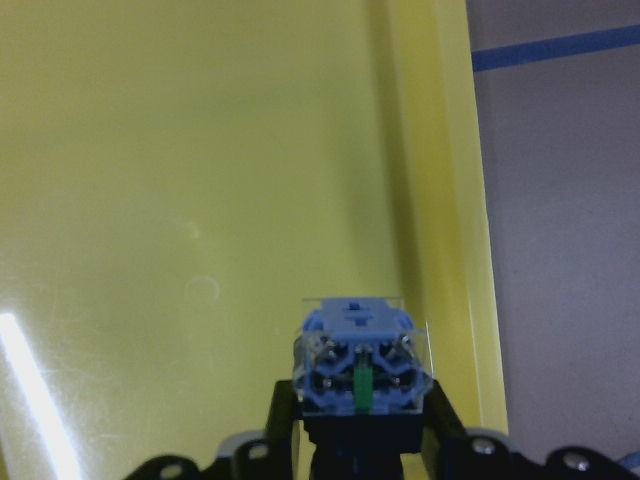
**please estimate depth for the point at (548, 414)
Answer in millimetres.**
Roughly 257 mm from the viewpoint.

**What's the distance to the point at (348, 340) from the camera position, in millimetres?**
Approximately 132 mm.

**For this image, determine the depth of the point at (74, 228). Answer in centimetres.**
Roughly 21.0 cm.

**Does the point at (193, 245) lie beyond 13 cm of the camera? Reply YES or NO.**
YES

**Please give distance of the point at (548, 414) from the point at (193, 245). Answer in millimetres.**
I get 212 mm.

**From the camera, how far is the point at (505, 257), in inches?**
The depth is 9.6 in.

